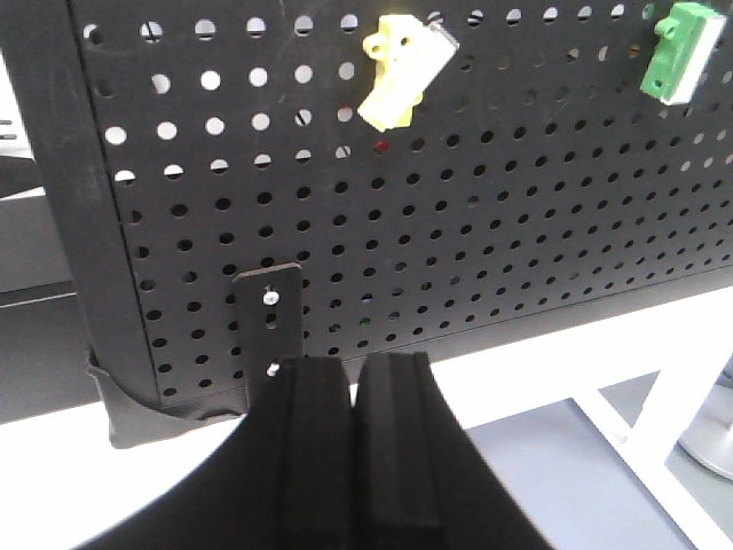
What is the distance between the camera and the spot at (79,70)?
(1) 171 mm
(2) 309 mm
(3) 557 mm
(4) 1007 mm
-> 1
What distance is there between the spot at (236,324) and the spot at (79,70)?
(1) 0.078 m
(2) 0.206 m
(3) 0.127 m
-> 3
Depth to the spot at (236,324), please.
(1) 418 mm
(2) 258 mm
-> 2
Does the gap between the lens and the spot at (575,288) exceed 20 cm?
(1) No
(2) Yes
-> 2
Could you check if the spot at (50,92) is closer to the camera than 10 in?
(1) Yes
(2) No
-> 1
